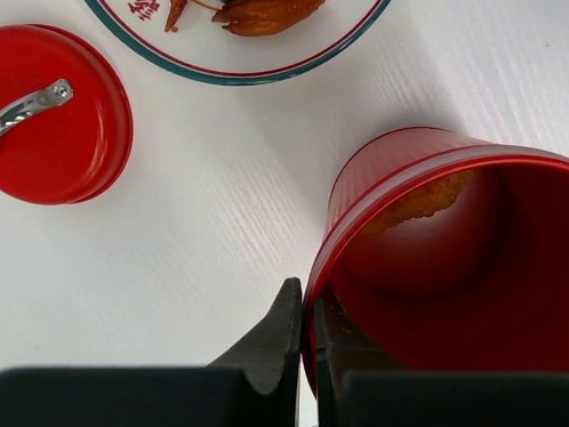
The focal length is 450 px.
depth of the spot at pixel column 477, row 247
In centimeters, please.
23.6

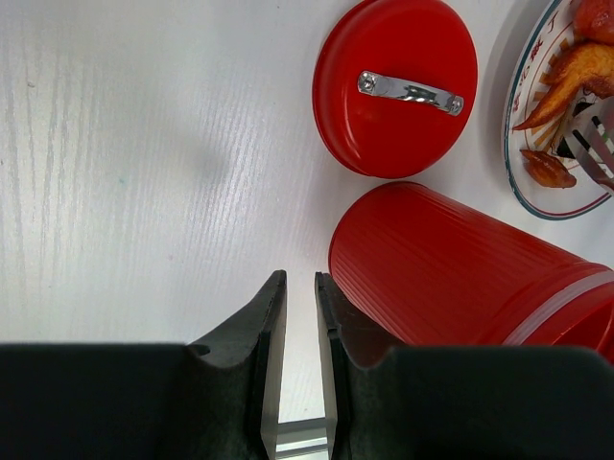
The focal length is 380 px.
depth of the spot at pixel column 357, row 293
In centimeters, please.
23.6

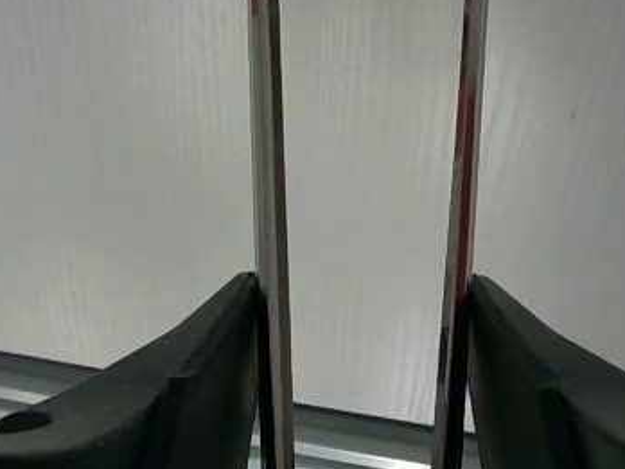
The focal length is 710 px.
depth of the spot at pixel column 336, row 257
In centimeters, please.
30.3

